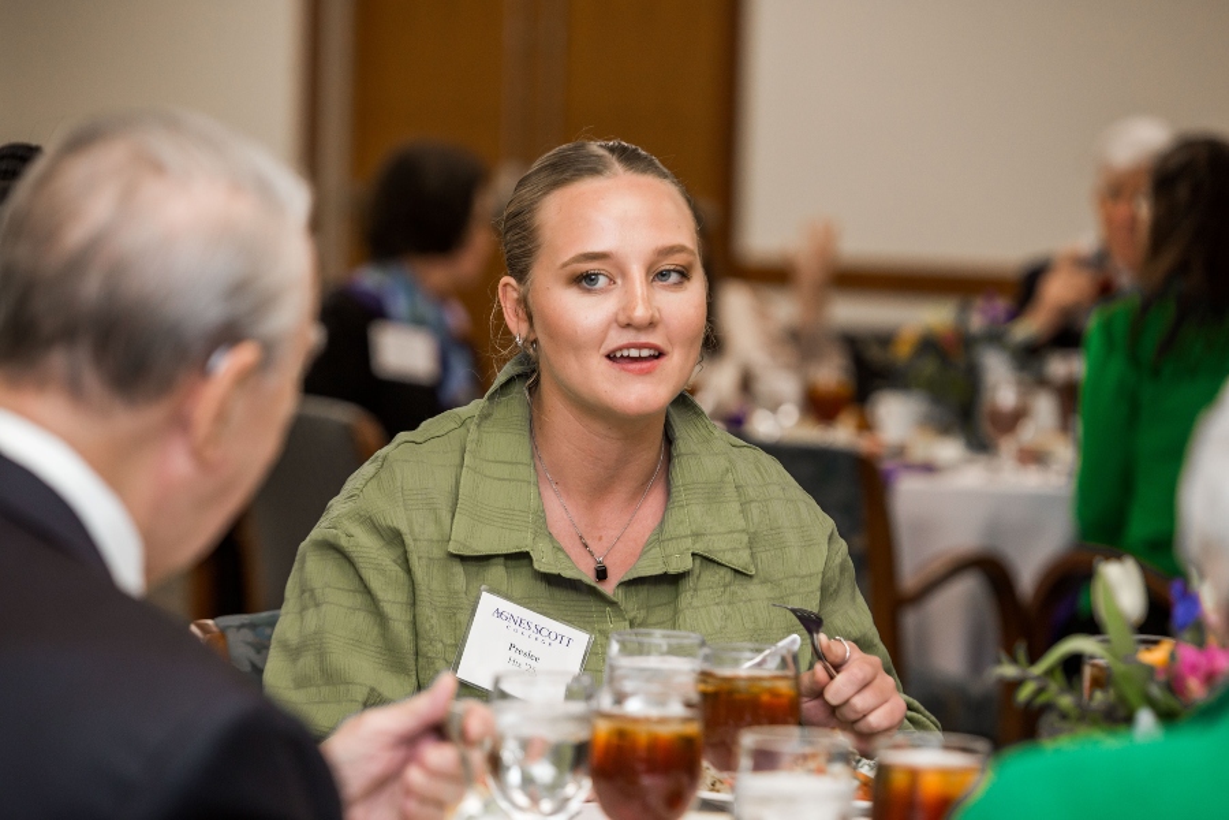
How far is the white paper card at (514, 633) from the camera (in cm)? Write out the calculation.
Edge pixels: (471, 619), (582, 669)
Real span parallel to the image plane ≈ 8.5 cm
Span in the image = √((582 - 471)² + (669 - 619)²) = 122 px
Focal length ≈ 3610 px
Depth = focal length × real span / span in the image = 3610 × 8.5 / 122 = 251.5 cm
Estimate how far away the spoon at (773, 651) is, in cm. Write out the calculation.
Edge pixels: (740, 668), (799, 635)
Real span parallel to the image plane ≈ 4.3 cm
Span in the image = √((799 - 740)² + (668 - 635)²) = 68 px
Depth = focal length × real span / span in the image = 3610 × 4.3 / 68 = 228.3 cm
